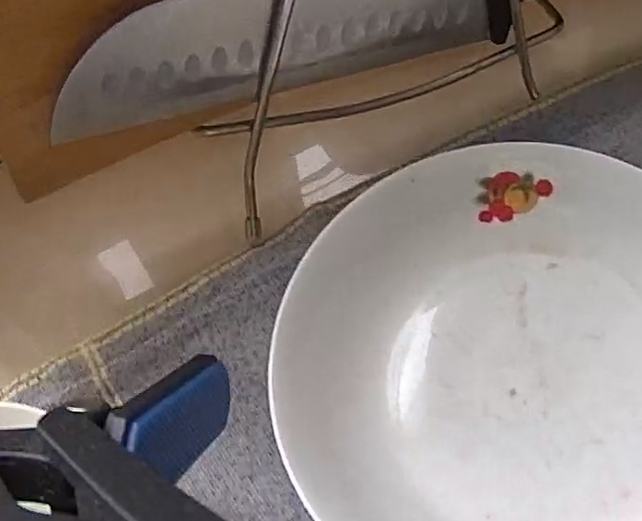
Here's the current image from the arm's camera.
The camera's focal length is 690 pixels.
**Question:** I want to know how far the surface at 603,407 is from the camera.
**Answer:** 22.9 cm

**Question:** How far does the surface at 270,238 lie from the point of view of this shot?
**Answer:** 28.4 cm

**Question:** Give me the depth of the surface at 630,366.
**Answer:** 23.5 cm

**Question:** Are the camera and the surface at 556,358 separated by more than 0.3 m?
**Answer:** nope

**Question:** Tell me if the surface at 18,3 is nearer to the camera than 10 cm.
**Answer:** nope

